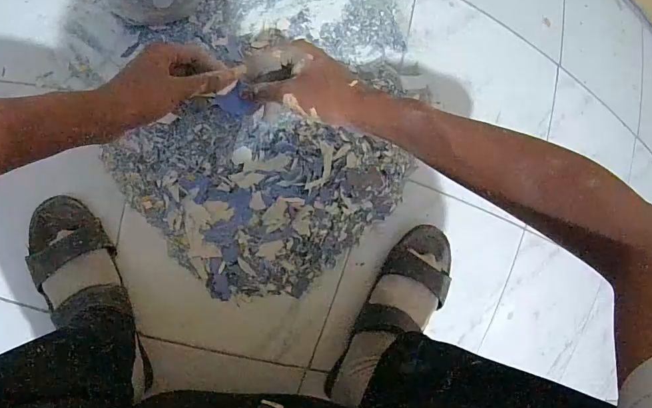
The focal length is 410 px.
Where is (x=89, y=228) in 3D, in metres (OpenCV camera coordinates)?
(-0.278, 0.022, 0.429)

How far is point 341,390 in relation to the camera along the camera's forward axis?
1.700 feet

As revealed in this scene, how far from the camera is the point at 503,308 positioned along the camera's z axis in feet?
2.12

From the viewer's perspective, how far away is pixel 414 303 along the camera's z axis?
541mm

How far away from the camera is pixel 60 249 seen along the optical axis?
0.41 m

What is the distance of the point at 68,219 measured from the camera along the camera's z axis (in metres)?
0.42

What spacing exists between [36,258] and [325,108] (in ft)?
1.26

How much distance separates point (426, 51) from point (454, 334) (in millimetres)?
432

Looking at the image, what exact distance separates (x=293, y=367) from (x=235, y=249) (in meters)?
0.20

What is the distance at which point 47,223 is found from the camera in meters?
0.41

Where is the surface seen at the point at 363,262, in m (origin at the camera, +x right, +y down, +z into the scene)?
(0.051, 0.077, 0.551)

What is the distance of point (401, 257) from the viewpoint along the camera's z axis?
545 millimetres

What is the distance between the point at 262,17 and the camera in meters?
0.47

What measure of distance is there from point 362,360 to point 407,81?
370 mm

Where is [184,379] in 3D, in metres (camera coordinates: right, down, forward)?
(-0.187, 0.236, 0.494)

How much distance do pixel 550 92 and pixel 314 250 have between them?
48.4cm

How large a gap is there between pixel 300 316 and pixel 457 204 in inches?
11.04

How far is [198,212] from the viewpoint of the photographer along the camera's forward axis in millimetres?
466
